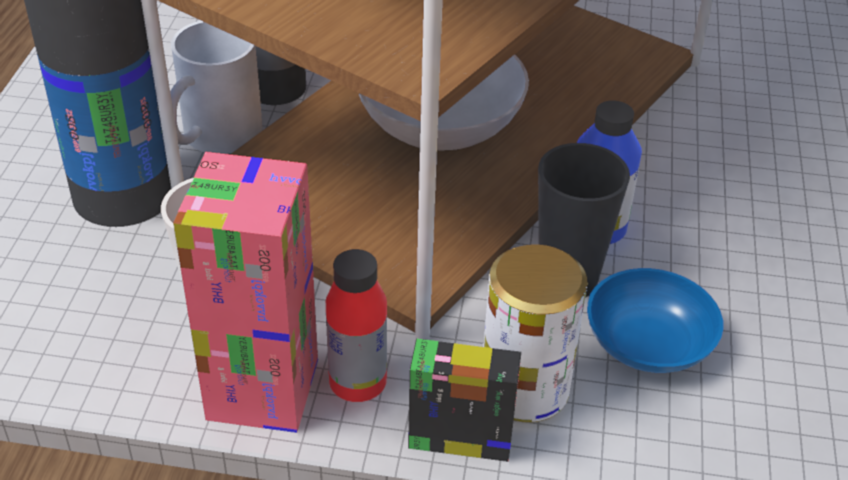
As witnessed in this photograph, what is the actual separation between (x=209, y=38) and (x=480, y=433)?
0.470 m

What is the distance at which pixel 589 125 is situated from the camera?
109.9cm

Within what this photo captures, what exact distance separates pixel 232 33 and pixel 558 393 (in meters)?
0.347

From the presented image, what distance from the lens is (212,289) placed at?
75.8 cm

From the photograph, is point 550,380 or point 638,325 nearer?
point 550,380

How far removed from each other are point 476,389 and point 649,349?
0.612 feet

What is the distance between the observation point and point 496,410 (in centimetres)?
79.7

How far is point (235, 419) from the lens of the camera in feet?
2.780

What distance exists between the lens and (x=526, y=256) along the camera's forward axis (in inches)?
31.93

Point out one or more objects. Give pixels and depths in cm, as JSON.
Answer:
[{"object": "box", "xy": [462, 399], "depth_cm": 79.4}]

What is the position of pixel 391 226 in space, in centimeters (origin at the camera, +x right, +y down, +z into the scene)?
(-2.7, -1.1, 99.1)

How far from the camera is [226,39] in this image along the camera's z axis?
1.075m

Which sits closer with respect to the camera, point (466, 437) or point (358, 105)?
point (466, 437)

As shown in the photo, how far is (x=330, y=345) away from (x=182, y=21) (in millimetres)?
531

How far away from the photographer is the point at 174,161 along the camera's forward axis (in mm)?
988

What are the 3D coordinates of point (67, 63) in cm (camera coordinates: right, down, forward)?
(-26.8, -13.3, 89.1)

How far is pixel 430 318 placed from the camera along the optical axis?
91.7cm

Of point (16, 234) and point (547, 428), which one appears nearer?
point (547, 428)
